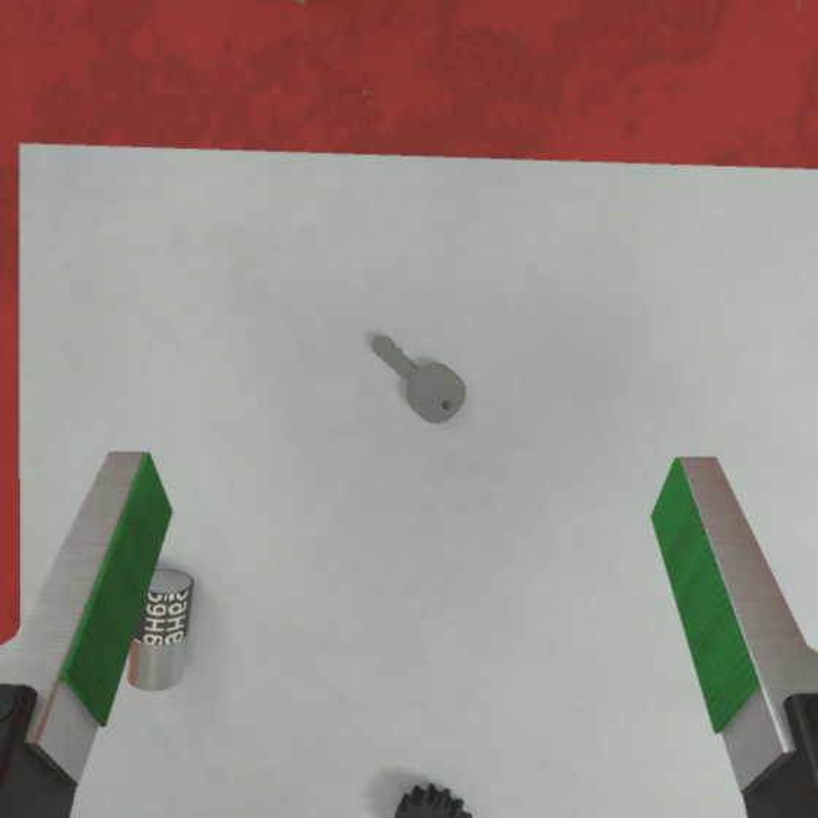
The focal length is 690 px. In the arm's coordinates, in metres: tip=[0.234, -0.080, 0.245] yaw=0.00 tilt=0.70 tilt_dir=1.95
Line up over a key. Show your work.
Key: at (424, 383)
Spot straight below the gripper: (529, 392)
Gap right in the picture: about -0.043 m
Gap up in the picture: about 0.003 m
Picture right, in the arm's axes = (cos(yaw), sin(yaw)) = (cos(0.00), sin(0.00)) = (1.000, 0.000)
Picture up, in the arm's axes = (-sin(yaw), cos(yaw)) = (0.000, 1.000)
Move = gap right * picture right + gap up * picture up = -0.043 * (1.000, 0.000) + 0.003 * (0.000, 1.000) = (-0.043, 0.003) m
Goal = tip + move = (0.234, -0.080) + (-0.043, 0.003) = (0.191, -0.077) m
Distance to move = sqrt((-0.043)^2 + 0.003^2) = 0.043 m
Already lined up (within 0.02 m)? 0.043 >= 0.02, so no
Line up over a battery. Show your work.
Battery: at (161, 633)
Spot straight below the gripper: (529, 392)
Gap right in the picture: about -0.162 m
Gap up in the picture: about -0.116 m
Picture right, in the arm's axes = (cos(yaw), sin(yaw)) = (cos(0.00), sin(0.00)) = (1.000, 0.000)
Picture up, in the arm's axes = (-sin(yaw), cos(yaw)) = (0.000, 1.000)
Move = gap right * picture right + gap up * picture up = -0.162 * (1.000, 0.000) + (-0.116) * (0.000, 1.000) = (-0.162, -0.116) m
Goal = tip + move = (0.234, -0.080) + (-0.162, -0.116) = (0.072, -0.196) m
Distance to move = sqrt((-0.162)^2 + (-0.116)^2) = 0.199 m
Already lined up (within 0.02 m)? 0.199 >= 0.02, so no
